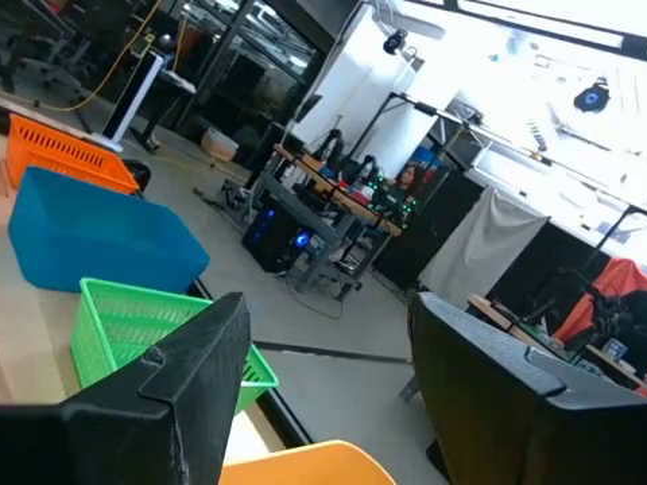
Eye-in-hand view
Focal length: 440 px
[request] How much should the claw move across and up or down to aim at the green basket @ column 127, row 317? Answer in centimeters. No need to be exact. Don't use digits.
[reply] Fifteen centimetres to the left and fourteen centimetres down
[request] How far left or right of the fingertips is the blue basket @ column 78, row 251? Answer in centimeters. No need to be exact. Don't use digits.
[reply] Twenty centimetres to the left
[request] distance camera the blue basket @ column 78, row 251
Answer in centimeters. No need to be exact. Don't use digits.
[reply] Thirty-nine centimetres
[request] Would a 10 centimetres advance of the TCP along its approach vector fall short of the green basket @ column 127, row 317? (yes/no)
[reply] Yes
